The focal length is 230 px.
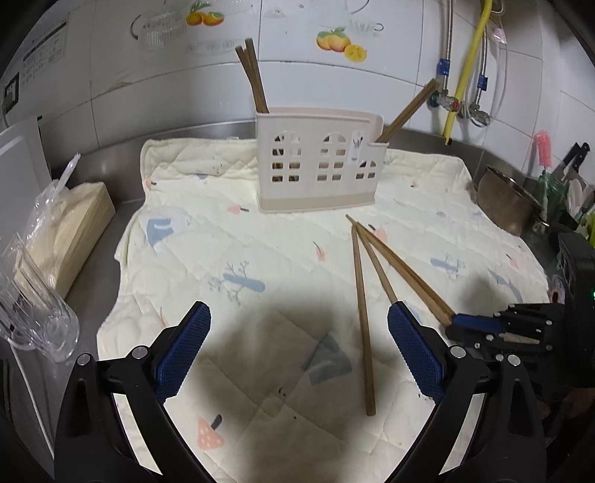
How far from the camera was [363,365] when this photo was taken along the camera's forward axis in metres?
0.166

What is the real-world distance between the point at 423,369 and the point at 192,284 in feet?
0.718

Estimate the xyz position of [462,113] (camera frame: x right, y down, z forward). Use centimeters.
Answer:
(41.4, -32.2, 40.4)

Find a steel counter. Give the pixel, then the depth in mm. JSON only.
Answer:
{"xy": [123, 152], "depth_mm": 296}

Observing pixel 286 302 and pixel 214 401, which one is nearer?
pixel 214 401

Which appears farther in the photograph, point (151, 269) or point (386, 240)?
point (386, 240)

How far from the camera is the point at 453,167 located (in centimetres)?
46.9

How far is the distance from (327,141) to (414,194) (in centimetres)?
24.2

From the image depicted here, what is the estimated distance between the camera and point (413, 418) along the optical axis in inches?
4.87

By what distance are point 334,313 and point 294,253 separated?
0.090 metres

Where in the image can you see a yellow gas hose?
(466, 64)

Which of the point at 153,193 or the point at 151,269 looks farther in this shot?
the point at 153,193

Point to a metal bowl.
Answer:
[505,203]

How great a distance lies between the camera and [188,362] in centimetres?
7.9

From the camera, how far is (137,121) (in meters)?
0.295

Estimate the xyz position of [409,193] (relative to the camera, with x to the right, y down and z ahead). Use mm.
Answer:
(220, -94, 413)

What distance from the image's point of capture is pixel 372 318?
0.202 metres

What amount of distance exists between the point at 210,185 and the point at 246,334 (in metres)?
0.265

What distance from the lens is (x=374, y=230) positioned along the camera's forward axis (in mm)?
307

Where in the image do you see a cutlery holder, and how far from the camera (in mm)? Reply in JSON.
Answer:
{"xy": [316, 175], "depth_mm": 303}

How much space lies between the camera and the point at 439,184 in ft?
1.501
